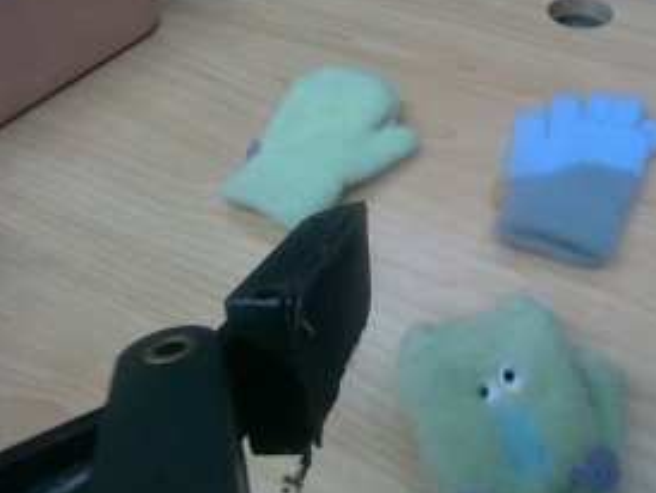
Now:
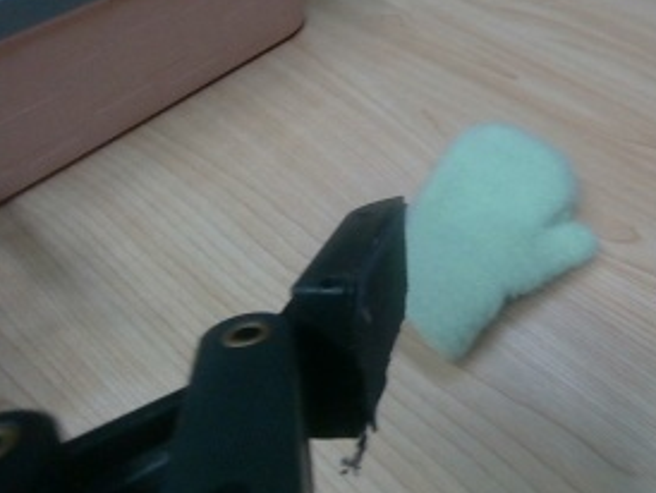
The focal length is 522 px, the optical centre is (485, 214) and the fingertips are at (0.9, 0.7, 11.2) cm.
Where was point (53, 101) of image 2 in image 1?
out of view
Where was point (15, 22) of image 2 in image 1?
out of view
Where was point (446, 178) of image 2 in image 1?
[289, 111]
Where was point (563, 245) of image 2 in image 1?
[389, 143]
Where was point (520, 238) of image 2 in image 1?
[352, 142]
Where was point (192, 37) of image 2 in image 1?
[47, 36]
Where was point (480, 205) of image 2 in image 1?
[318, 125]
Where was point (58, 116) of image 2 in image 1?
out of view
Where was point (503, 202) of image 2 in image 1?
[336, 118]
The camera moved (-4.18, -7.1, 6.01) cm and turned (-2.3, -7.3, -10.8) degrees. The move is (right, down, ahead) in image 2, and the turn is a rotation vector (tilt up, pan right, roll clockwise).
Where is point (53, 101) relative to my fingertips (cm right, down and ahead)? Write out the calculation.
In image 1: out of view, so can't triangulate
Depth by eye ~ 24.7 cm
Right of the camera ~ -20.6 cm
Down from the camera ~ -5.4 cm
From the fingertips = (right, down, depth) - fingertips = (-20.6, -5.4, 24.7) - (0.9, 0.7, 11.2) = (-21.5, -6.1, 13.5) cm
If I closed now, would that point be between the fingertips? no
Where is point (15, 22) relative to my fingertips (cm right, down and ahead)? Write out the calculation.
In image 1: out of view, so can't triangulate
Depth by eye ~ 21.7 cm
Right of the camera ~ -19.7 cm
Down from the camera ~ -8.1 cm
From the fingertips = (right, down, depth) - fingertips = (-19.7, -8.1, 21.7) - (0.9, 0.7, 11.2) = (-20.6, -8.8, 10.5) cm
If I closed now, would that point be between the fingertips? no
